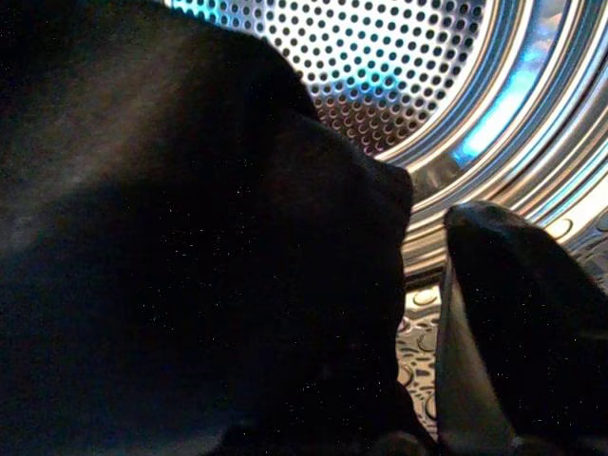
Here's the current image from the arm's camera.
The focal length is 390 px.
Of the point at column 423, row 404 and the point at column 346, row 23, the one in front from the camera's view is the point at column 423, row 404.
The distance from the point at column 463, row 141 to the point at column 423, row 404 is 13.7 inches.
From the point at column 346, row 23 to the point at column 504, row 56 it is 6.2 inches.
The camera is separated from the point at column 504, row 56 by 14.1 inches.
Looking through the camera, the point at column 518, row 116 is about 14.2 inches away.
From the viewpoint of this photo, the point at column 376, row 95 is 16.2 inches away.
